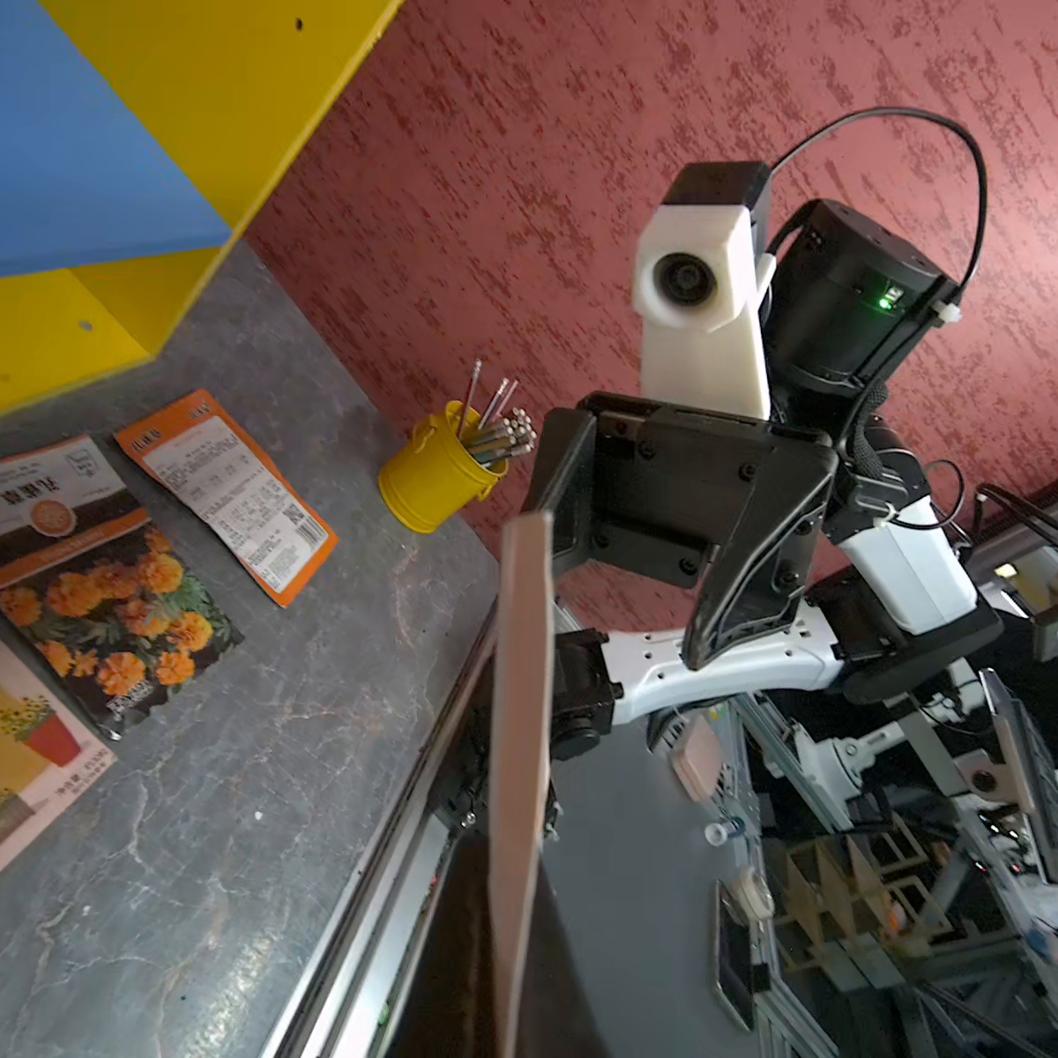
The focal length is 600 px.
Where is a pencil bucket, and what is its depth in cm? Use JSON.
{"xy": [434, 479], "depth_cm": 63.5}
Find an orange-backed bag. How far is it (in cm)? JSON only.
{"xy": [193, 450], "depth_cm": 48.8}
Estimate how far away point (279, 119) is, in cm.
39.8
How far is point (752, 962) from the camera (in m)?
0.726
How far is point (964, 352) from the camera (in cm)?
62.8
